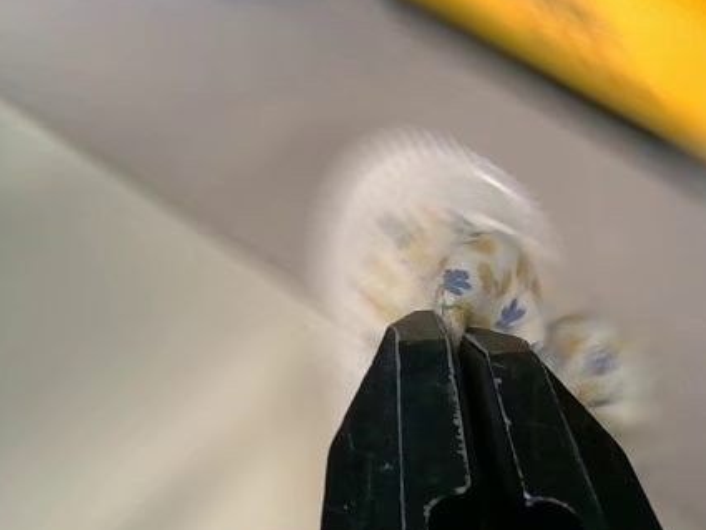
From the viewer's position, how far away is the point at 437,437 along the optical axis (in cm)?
6.6

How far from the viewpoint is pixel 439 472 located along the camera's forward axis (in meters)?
0.06

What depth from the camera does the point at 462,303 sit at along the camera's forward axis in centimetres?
10.9

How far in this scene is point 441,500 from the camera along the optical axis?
0.06m

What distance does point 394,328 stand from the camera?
8.7 centimetres

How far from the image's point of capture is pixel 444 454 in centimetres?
6.4

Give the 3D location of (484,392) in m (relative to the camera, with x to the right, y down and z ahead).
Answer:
(0.015, 0.015, 0.076)

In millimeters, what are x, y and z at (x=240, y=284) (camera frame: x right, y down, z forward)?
(-34, 6, 205)

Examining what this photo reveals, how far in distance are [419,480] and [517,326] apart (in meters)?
0.06

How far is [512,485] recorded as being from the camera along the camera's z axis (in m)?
0.06

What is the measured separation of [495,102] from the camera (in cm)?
26.4

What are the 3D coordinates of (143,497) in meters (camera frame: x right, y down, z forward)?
(-0.054, 0.060, 0.170)

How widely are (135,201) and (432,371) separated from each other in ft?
0.54

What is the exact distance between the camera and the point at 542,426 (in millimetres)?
69

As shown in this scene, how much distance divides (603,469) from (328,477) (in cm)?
2.8
